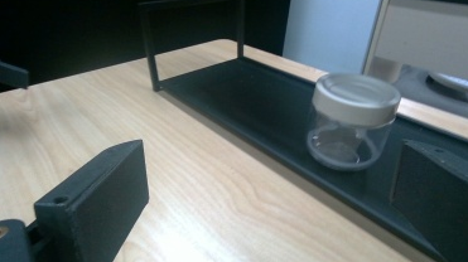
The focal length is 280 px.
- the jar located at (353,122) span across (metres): 0.072
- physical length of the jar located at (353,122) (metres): 0.104
